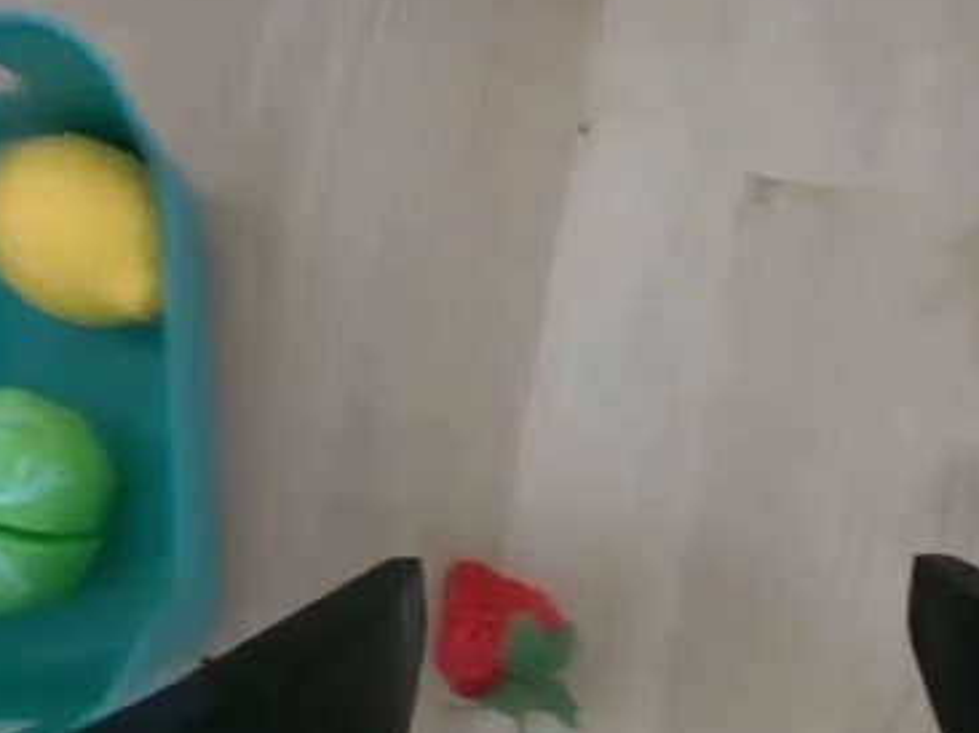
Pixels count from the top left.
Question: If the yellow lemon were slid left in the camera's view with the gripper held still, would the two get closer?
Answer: no

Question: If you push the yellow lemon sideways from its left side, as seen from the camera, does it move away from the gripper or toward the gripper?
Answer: toward the gripper

